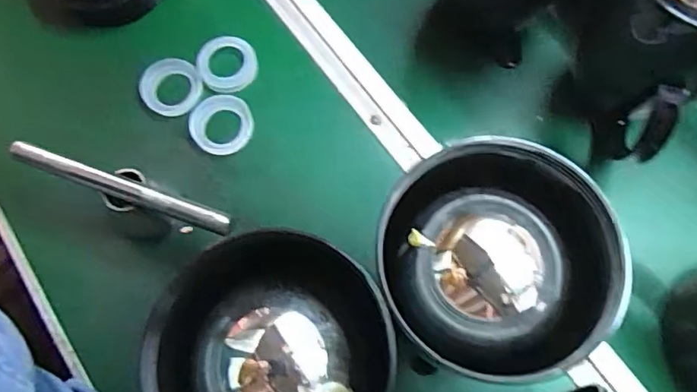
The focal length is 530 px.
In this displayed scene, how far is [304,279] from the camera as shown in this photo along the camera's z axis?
0.308 m

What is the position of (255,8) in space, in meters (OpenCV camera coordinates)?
(-0.139, -0.281, 0.799)

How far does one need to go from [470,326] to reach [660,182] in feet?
1.006

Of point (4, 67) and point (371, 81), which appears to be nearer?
point (371, 81)

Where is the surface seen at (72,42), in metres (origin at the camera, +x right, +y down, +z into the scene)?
(-0.479, -0.267, 0.930)

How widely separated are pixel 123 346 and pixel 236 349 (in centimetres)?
20.9

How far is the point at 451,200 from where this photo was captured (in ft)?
1.049

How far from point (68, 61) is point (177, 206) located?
0.666 m

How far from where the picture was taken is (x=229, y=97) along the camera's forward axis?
1.704 feet

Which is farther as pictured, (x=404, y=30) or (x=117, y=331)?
(x=404, y=30)

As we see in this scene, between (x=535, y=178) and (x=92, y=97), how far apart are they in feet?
2.864

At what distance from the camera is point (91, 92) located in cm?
95.1

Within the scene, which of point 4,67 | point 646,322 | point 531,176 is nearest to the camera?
point 531,176

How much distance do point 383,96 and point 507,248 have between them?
24.4 cm

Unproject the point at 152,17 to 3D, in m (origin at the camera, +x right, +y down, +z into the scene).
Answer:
(-0.324, -0.296, 0.883)

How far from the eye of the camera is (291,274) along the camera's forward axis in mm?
307

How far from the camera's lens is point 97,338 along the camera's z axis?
478mm

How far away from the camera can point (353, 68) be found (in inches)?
20.66

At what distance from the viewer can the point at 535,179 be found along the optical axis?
315 millimetres

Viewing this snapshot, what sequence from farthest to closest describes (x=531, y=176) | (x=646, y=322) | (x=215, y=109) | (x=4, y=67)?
(x=4, y=67)
(x=215, y=109)
(x=646, y=322)
(x=531, y=176)

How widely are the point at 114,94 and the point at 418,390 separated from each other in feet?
2.579

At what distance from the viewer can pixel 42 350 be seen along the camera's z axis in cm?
47.9

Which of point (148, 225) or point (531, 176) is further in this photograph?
point (148, 225)
